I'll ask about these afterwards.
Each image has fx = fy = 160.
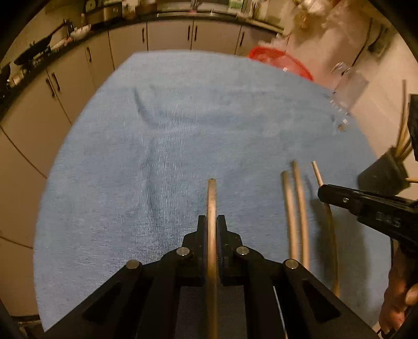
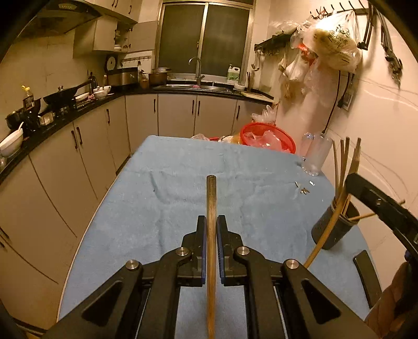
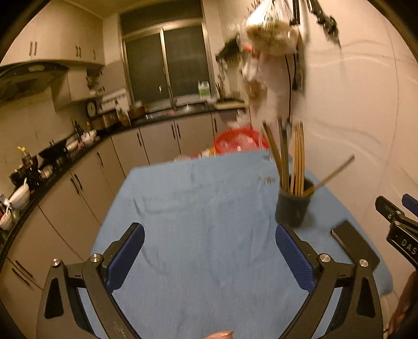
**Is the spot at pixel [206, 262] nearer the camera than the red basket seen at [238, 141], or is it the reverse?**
The spot at pixel [206, 262]

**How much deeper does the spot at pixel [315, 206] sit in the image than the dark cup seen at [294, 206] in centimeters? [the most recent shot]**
7.5 cm

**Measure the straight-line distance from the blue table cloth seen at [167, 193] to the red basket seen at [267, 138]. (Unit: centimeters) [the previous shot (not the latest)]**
62.7 cm

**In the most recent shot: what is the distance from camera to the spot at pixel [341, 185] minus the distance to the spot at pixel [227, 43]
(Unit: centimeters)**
-58.1 cm

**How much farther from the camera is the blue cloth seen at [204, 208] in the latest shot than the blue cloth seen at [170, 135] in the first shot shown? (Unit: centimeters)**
24.5 cm

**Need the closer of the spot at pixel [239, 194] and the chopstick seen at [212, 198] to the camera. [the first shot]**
The chopstick seen at [212, 198]

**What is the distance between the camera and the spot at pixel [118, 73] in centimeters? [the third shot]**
152.6 cm

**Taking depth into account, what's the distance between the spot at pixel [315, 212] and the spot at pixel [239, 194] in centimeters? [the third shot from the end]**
10.0 cm

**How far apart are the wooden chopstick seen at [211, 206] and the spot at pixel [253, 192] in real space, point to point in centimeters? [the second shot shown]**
29.9 cm

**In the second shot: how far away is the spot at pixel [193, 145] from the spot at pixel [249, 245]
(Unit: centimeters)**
38.5 cm

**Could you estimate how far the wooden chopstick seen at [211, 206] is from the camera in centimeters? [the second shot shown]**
11.7 cm

